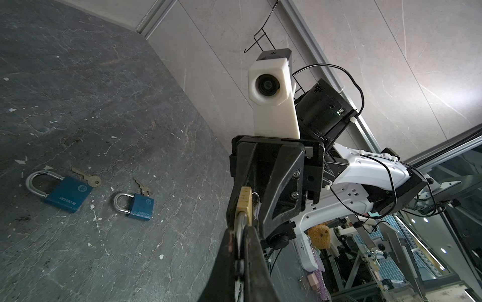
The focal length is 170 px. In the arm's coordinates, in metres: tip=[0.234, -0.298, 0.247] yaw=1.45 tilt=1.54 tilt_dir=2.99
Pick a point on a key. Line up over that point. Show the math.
Key: pixel (144, 190)
Where the gripper would land: below the image
Error right in the image ≈ -0.017 m
Error up in the image ≈ 0.185 m
Image right, in the arm's axes = (cos(yaw), sin(yaw)) = (cos(1.45), sin(1.45)) = (0.121, 0.993)
Image up, in the arm's axes = (-sin(yaw), cos(yaw)) = (-0.993, 0.121)
Move = error right × image right + error up × image up = -0.017 × (0.121, 0.993) + 0.185 × (-0.993, 0.121) = (-0.186, 0.006) m
Goal = tip + move = (0.234, -0.298) + (-0.186, 0.006) = (0.048, -0.292) m
Distance to move = √((-0.186)² + 0.006²) = 0.186 m
Lined up already (within 0.02 m)? 0.186 ≥ 0.02, so no
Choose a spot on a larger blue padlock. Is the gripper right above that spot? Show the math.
Larger blue padlock: pixel (69, 194)
Where the gripper would land: below the image
Error right in the image ≈ -0.097 m
Error up in the image ≈ 0.108 m
Image right, in the arm's axes = (cos(yaw), sin(yaw)) = (cos(1.45), sin(1.45)) = (0.121, 0.993)
Image up, in the arm's axes = (-sin(yaw), cos(yaw)) = (-0.993, 0.121)
Move = error right × image right + error up × image up = -0.097 × (0.121, 0.993) + 0.108 × (-0.993, 0.121) = (-0.119, -0.083) m
Goal = tip + move = (0.234, -0.298) + (-0.119, -0.083) = (0.115, -0.381) m
Distance to move = √((-0.119)² + (-0.083)²) = 0.145 m
Lined up (within 0.02 m)? 0.145 ≥ 0.02, so no
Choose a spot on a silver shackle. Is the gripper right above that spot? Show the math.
Silver shackle: pixel (44, 173)
Where the gripper would land: below the image
Error right in the image ≈ -0.135 m
Error up in the image ≈ 0.121 m
Image right, in the arm's axes = (cos(yaw), sin(yaw)) = (cos(1.45), sin(1.45)) = (0.121, 0.993)
Image up, in the arm's axes = (-sin(yaw), cos(yaw)) = (-0.993, 0.121)
Move = error right × image right + error up × image up = -0.135 × (0.121, 0.993) + 0.121 × (-0.993, 0.121) = (-0.136, -0.119) m
Goal = tip + move = (0.234, -0.298) + (-0.136, -0.119) = (0.098, -0.417) m
Distance to move = √((-0.136)² + (-0.119)²) = 0.181 m
Lined up (within 0.02 m)? 0.181 ≥ 0.02, so no
